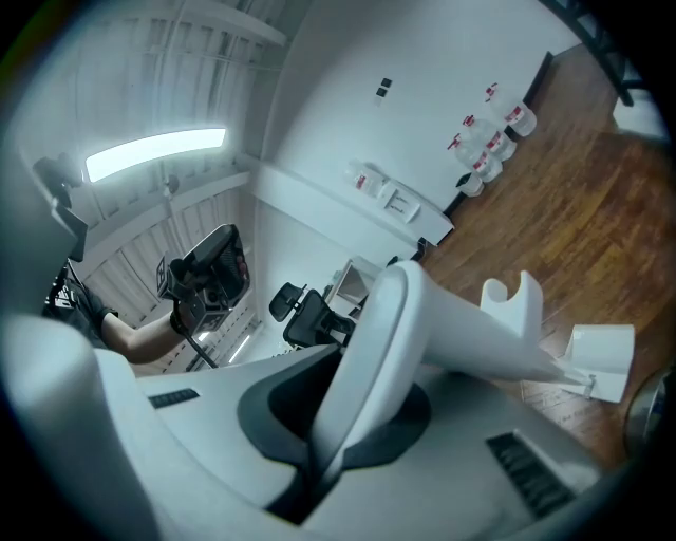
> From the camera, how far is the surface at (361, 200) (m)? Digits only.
1.86
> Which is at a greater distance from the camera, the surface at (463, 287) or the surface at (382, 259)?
surface at (382, 259)
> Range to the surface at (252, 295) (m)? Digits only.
4.43
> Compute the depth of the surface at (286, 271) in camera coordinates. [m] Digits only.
3.29
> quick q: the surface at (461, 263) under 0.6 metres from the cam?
No.
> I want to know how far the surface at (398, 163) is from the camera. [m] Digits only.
1.46
